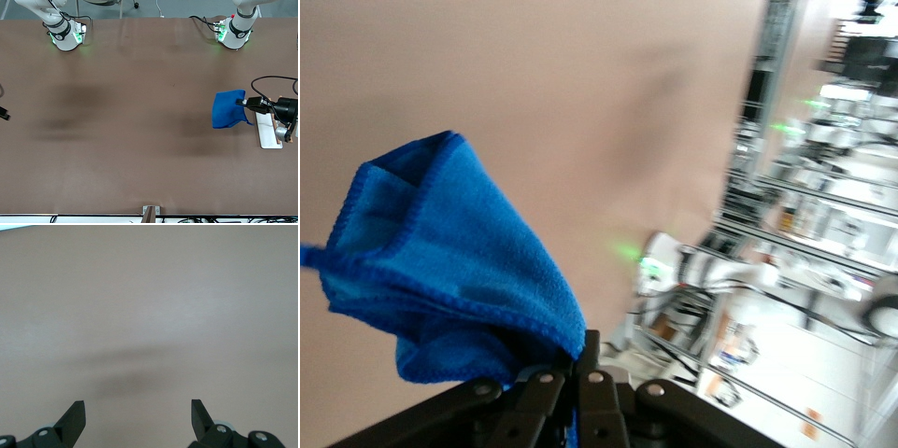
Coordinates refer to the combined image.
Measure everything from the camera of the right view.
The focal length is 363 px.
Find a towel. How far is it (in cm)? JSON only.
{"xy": [451, 262], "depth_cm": 12.8}
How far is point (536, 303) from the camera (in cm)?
13.0
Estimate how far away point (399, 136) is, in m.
0.44
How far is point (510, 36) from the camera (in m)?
0.52
